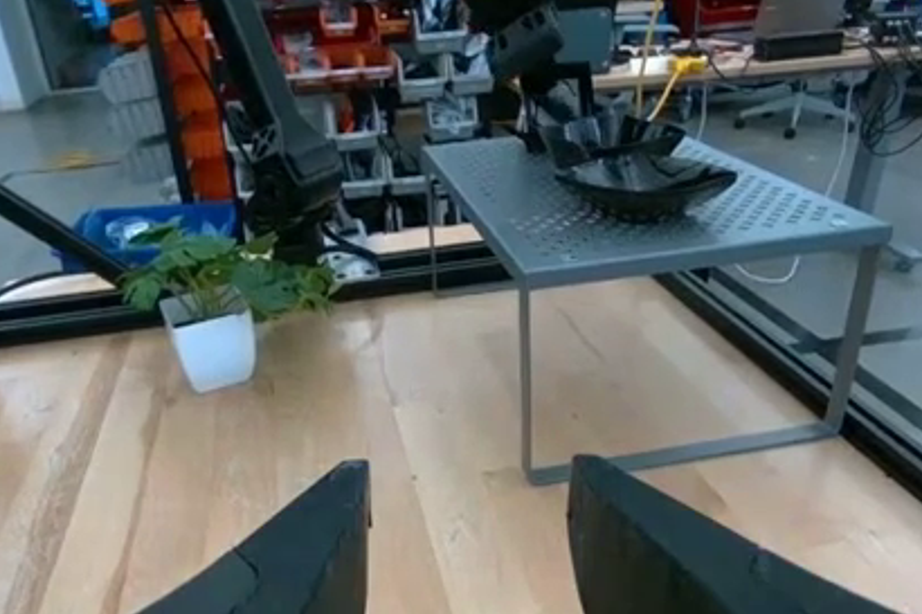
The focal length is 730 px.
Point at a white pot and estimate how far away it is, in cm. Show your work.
Location: (212, 342)
Opposite edges: (176, 348), (252, 327)
Apparent size = √((252 − 176)² + (348 − 327)²) = 79 px
Physical size ≈ 6.3 cm
Depth = focal length × physical size / apparent size = 730 × 6.3 / 79 = 58.2 cm
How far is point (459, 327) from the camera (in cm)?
69.6
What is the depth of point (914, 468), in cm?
45.5
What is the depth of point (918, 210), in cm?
310.6
